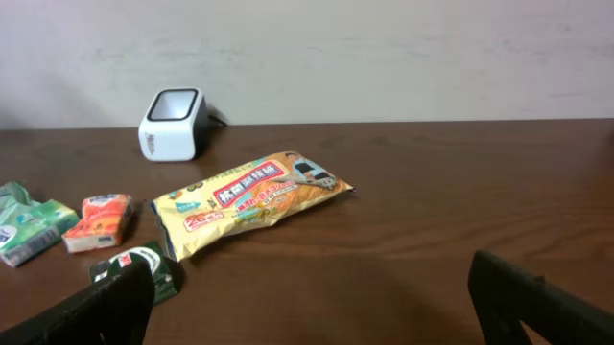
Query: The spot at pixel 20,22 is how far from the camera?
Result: 21.1 in
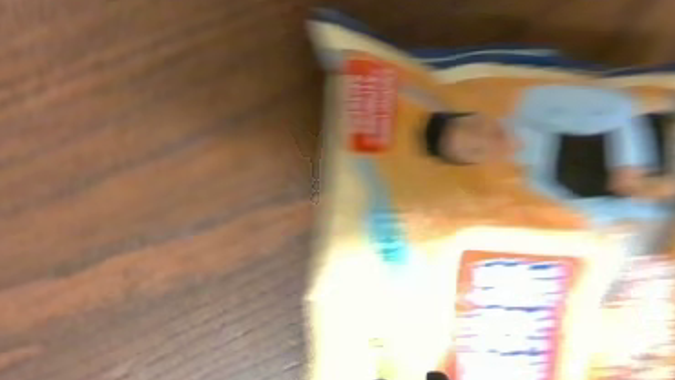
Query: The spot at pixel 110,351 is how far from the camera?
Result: 8.3 in
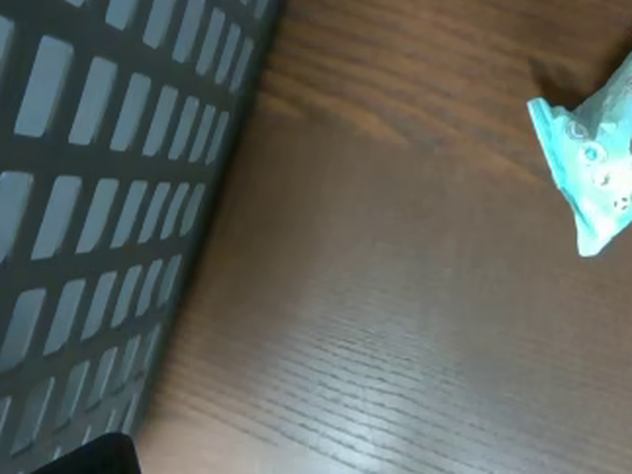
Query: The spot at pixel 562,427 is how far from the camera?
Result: 12.7 in
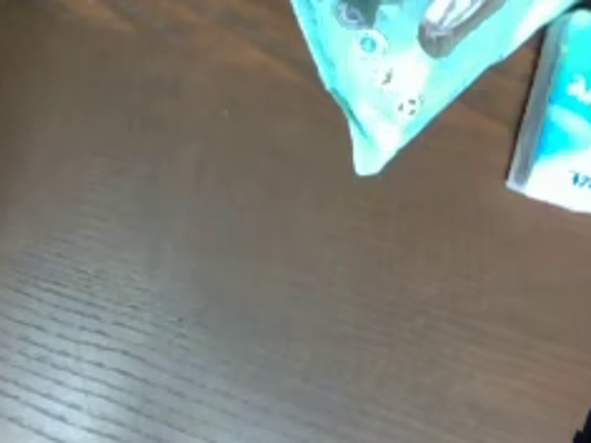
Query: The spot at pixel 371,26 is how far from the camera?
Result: 11.8 in
